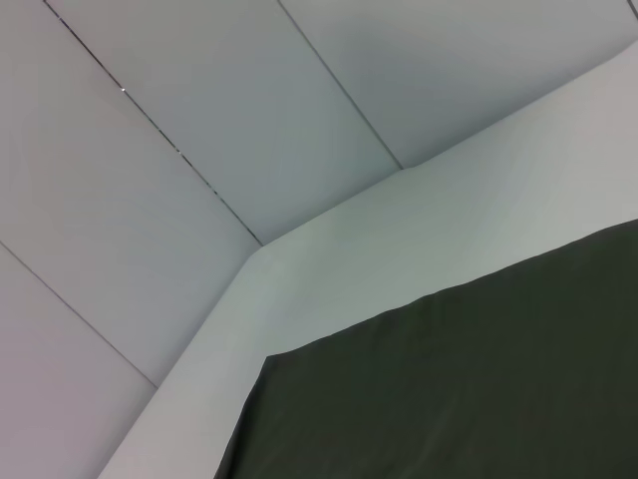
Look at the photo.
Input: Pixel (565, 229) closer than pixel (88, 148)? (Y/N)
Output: Y
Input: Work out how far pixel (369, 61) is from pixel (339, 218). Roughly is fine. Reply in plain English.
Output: The distance from pixel (369, 61) to pixel (339, 218) is 0.26 m.
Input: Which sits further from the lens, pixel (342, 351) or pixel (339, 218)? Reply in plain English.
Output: Between pixel (342, 351) and pixel (339, 218), the one that lies farther from the camera is pixel (339, 218).
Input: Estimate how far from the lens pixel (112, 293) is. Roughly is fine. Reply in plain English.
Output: The depth of pixel (112, 293) is 0.99 m.
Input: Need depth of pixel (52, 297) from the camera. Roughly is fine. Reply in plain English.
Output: The z-distance from the camera to pixel (52, 297) is 0.92 m.
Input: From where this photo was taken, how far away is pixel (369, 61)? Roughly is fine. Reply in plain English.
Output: The depth at pixel (369, 61) is 0.93 m.
